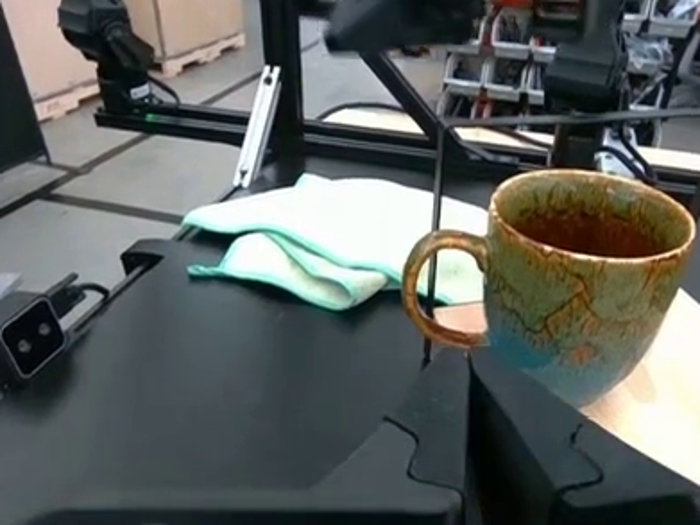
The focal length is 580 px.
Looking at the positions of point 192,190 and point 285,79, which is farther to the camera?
point 192,190

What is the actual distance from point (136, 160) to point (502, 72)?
179.6 centimetres

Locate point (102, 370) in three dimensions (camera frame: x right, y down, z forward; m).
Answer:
(-0.173, 0.076, 0.423)

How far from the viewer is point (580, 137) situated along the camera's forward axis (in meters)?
0.648

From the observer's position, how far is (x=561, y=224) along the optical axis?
0.331 meters

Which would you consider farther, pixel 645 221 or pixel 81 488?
pixel 81 488

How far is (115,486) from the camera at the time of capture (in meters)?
0.342

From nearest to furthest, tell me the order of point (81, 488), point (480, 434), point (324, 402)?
point (480, 434)
point (81, 488)
point (324, 402)

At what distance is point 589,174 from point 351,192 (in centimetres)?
29.7

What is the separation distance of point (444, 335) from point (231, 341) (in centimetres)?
18.9

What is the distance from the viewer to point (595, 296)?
0.253 meters

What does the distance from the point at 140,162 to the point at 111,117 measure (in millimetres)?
2238

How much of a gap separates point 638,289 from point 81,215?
2.528 m

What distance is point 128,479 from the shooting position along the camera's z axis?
34.5 centimetres

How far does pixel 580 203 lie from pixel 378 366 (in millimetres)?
185

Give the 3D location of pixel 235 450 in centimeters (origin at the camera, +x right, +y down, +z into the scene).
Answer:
(-6.9, 11.6, 36.1)

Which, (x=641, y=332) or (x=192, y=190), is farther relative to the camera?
(x=192, y=190)

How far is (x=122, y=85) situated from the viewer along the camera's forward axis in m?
0.808

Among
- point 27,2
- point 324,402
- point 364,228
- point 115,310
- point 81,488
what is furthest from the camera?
point 27,2

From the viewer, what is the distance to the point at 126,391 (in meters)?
0.404

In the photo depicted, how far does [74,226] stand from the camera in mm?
2386

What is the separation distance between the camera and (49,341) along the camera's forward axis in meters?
0.424

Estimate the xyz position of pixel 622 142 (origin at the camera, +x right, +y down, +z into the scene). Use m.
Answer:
(0.328, -0.145, 0.666)
